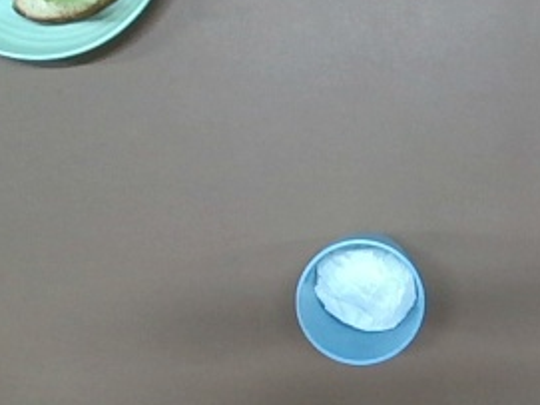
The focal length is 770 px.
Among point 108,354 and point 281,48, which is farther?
point 108,354

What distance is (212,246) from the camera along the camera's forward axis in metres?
0.586

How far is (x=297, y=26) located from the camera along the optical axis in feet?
1.830

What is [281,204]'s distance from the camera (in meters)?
0.574

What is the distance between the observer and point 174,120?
1.901ft

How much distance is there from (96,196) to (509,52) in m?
0.320

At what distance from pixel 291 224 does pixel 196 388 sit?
0.147 meters

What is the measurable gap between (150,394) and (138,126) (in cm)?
20.4

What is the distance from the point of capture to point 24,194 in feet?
1.978

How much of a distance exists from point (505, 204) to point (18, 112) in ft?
1.196

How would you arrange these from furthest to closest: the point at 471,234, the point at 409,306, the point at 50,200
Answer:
1. the point at 50,200
2. the point at 471,234
3. the point at 409,306

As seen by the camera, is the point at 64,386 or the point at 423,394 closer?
the point at 423,394

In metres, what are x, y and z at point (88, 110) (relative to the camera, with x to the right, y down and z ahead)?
(-0.131, -0.067, 0.588)

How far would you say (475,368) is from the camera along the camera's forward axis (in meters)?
0.566

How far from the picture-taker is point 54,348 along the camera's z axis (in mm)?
614

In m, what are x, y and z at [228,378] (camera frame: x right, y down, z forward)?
(-0.030, 0.134, 0.596)

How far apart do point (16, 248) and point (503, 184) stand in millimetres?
367

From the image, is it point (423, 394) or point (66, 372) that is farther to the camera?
point (66, 372)

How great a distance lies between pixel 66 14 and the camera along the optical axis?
0.557 m

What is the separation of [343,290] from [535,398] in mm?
170

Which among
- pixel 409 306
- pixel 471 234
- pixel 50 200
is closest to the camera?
pixel 409 306

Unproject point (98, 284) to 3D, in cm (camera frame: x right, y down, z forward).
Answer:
(-12.7, 6.2, 60.2)

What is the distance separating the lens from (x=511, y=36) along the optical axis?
53.5 cm
